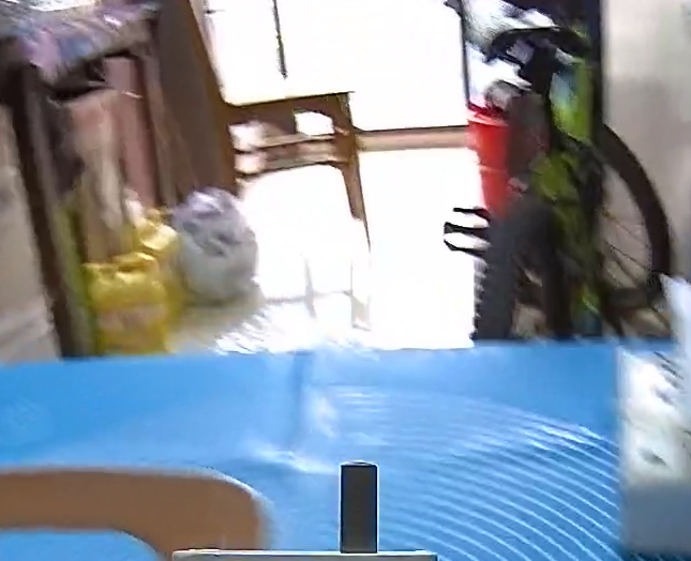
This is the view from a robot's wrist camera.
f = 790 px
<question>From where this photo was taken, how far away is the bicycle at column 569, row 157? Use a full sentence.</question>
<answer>The bicycle at column 569, row 157 has a depth from the camera of 1033 millimetres.</answer>
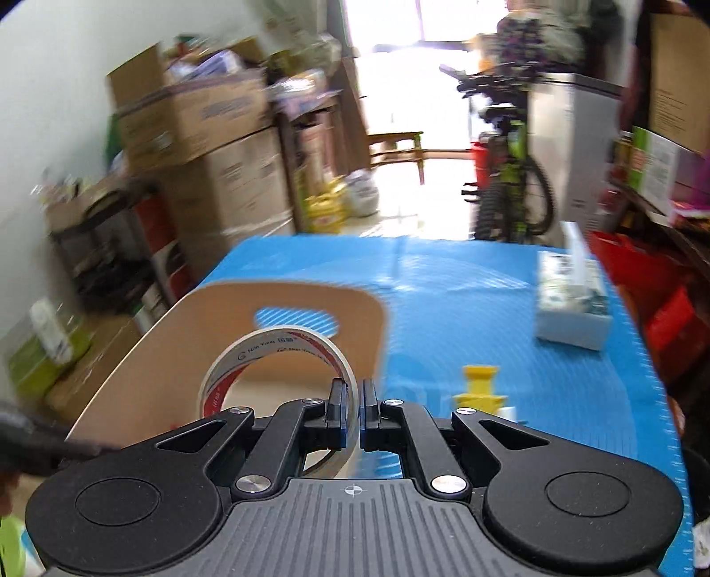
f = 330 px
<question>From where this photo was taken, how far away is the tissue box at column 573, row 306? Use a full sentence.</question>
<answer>The tissue box at column 573, row 306 has a depth from the camera of 306 millimetres.</answer>
